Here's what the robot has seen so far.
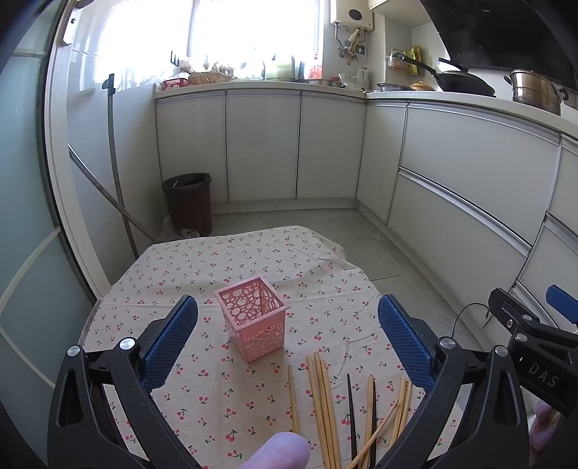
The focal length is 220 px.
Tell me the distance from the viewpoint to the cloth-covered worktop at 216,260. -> approximately 50.8 centimeters
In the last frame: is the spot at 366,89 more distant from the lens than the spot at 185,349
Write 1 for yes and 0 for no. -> 1
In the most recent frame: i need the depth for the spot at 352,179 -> approximately 135.8 centimeters
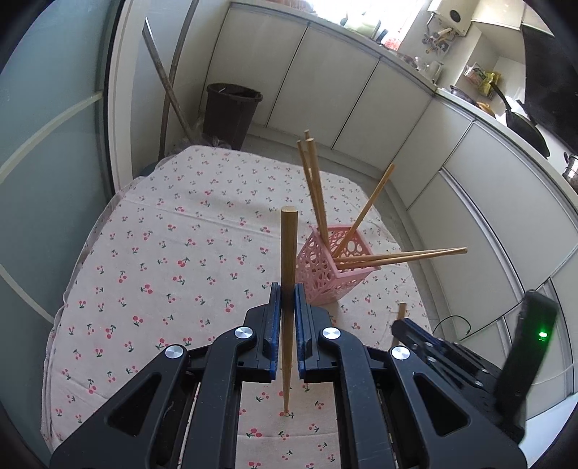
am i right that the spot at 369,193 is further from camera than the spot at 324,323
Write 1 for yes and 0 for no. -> 1
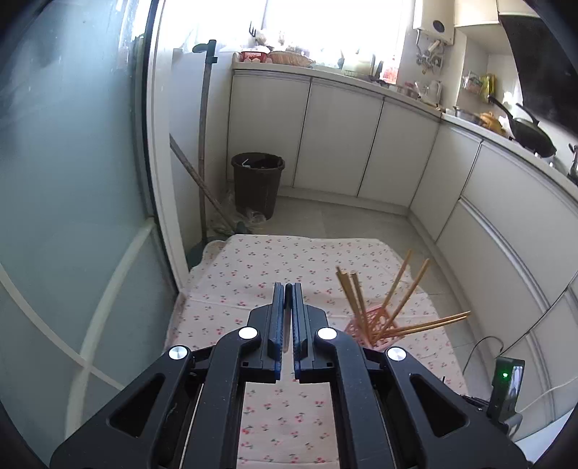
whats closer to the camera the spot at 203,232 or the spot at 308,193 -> the spot at 203,232
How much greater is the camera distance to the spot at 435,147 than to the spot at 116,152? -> approximately 85.2 centimeters
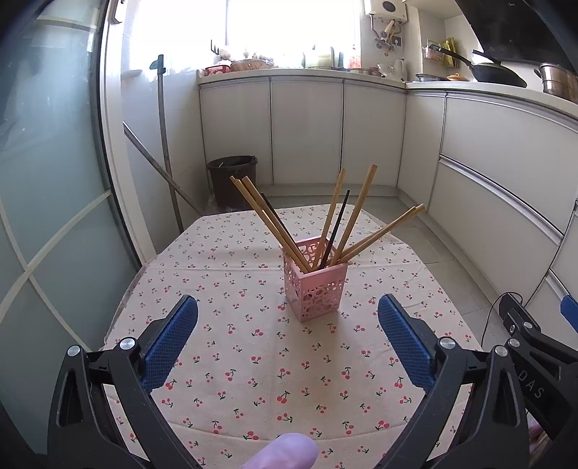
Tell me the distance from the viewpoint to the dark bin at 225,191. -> approximately 104.2 centimeters
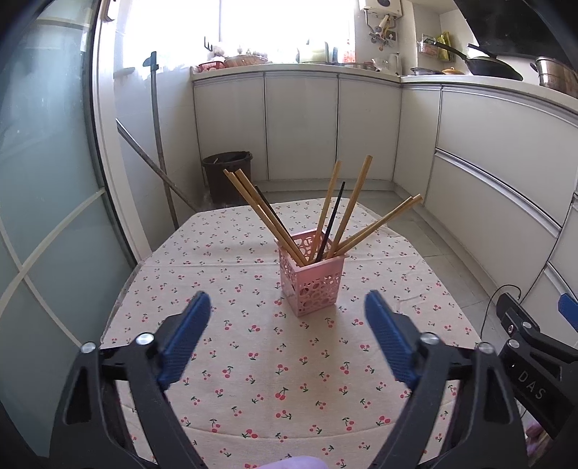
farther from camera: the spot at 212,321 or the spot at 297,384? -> the spot at 212,321
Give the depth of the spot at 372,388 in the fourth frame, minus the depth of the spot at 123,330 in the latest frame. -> -5.3 centimeters
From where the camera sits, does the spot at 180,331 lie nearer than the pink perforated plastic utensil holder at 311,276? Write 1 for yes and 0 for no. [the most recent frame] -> 1
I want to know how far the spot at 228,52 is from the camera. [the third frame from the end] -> approximately 73.5 centimeters
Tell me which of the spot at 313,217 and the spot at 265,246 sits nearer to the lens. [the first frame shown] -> the spot at 265,246
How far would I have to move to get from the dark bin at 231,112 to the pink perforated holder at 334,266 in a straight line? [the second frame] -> approximately 83.6 centimeters
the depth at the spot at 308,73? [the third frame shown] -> approximately 89.1 centimeters
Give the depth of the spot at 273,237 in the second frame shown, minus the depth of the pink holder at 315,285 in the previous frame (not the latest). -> 9.2 centimeters
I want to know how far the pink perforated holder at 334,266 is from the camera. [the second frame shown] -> approximately 24.4 centimeters
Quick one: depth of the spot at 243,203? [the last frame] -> approximately 111.0 centimeters
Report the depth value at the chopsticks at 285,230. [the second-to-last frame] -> approximately 29.7 centimeters
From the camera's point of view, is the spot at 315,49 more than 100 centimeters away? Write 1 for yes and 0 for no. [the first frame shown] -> 1
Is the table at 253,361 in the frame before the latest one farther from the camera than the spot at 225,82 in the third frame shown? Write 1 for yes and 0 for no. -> 0
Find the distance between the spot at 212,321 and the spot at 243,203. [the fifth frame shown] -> approximately 86.0 centimeters
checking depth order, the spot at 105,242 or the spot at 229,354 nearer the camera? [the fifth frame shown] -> the spot at 229,354
